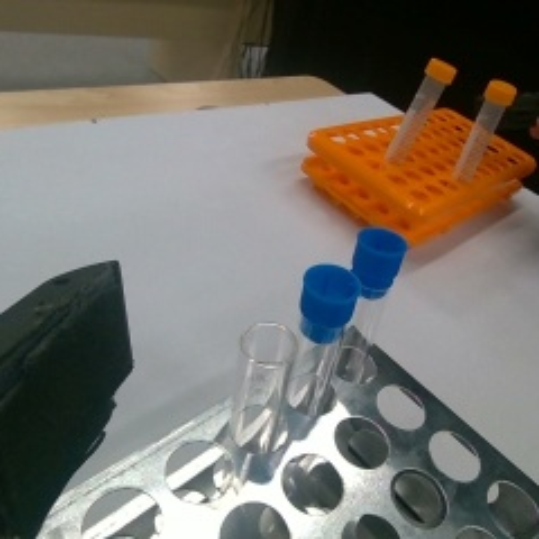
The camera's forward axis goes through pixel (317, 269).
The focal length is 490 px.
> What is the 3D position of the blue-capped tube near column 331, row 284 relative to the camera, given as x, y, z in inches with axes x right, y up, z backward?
0.2, -0.2, -5.4
